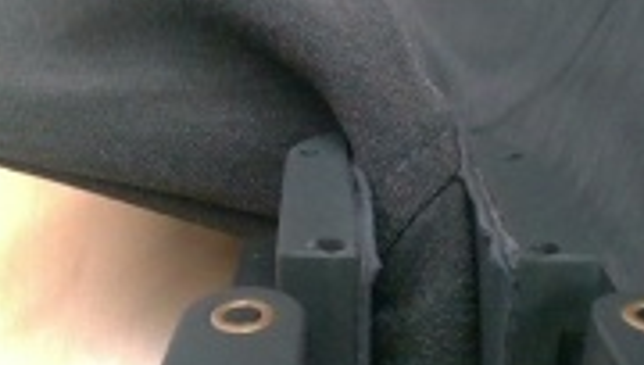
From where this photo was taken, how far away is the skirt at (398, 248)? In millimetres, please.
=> Roughly 101 mm.
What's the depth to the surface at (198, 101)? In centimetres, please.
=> Roughly 13.1 cm.
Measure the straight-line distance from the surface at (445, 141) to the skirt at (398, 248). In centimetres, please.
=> Roughly 1.8 cm.
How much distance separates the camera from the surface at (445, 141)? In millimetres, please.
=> Roughly 108 mm.
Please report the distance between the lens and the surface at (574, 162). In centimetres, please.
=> Roughly 19.8 cm.
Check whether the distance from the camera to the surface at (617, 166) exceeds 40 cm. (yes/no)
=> No.
